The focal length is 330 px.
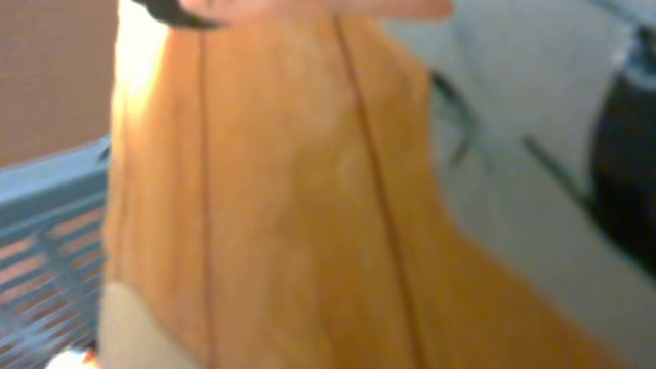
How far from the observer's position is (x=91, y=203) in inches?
7.38

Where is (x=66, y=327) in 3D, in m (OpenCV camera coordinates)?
(-0.212, 0.114, 0.264)

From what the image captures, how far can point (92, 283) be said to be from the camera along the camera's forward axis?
0.811 ft

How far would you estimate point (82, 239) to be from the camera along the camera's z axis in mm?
206

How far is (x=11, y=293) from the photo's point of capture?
19.8 cm

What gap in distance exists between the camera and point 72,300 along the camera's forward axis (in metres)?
0.24

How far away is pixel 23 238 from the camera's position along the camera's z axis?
0.577ft

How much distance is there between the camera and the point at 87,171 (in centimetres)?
17.3

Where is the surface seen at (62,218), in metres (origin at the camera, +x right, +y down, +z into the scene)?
(-0.150, 0.019, 0.183)

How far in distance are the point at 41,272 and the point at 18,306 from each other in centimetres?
3.4

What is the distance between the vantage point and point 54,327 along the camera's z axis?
254mm

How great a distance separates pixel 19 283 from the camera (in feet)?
0.64

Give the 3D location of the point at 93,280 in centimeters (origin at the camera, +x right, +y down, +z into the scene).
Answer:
(-17.6, 7.1, 24.5)
